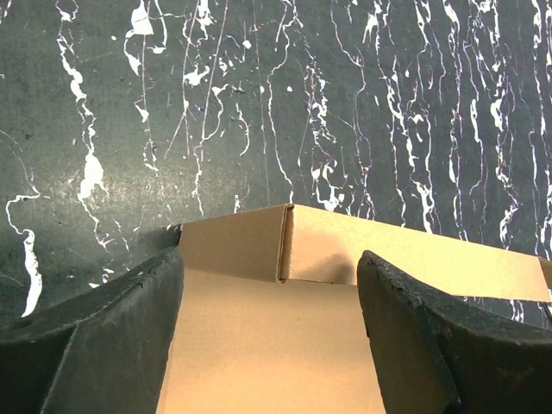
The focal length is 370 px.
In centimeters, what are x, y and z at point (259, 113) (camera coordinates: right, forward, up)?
(-1.3, 29.4, 7.3)

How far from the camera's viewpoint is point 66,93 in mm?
224

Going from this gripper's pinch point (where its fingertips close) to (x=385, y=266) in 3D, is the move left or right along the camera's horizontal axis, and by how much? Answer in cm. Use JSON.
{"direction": "right", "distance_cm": 3.8}

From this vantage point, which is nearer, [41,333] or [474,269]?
[41,333]

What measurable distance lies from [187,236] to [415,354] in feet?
0.586

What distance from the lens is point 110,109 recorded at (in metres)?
0.237

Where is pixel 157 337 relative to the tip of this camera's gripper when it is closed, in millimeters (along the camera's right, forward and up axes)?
(-34, -35, -21)

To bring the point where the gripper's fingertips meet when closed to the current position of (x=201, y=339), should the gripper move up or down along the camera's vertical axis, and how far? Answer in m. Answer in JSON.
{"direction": "down", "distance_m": 0.073}

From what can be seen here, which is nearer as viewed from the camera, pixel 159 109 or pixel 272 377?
pixel 159 109

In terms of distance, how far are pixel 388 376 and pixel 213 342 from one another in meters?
0.180

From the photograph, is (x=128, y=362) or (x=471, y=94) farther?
(x=471, y=94)

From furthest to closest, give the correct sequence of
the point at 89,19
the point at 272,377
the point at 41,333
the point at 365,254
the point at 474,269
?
the point at 272,377 → the point at 89,19 → the point at 474,269 → the point at 365,254 → the point at 41,333

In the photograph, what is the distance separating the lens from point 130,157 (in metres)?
0.242

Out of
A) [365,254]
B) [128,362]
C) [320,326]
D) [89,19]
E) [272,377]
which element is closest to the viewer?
[128,362]

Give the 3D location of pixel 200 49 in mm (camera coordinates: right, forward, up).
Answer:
(-55, 271, 114)

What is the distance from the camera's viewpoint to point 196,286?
10.19 inches

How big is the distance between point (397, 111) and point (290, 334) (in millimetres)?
242

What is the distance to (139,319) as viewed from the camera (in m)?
0.100

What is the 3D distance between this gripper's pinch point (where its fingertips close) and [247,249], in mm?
22

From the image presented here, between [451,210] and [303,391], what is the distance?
0.843 ft

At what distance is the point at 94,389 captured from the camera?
7.5 centimetres

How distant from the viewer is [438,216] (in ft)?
1.333

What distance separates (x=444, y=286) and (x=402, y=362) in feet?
0.325

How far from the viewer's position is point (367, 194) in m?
0.352

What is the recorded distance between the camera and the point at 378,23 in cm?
37.1

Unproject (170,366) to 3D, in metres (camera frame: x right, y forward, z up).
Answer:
(-0.070, 0.246, -0.107)

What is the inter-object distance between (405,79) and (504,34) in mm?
227
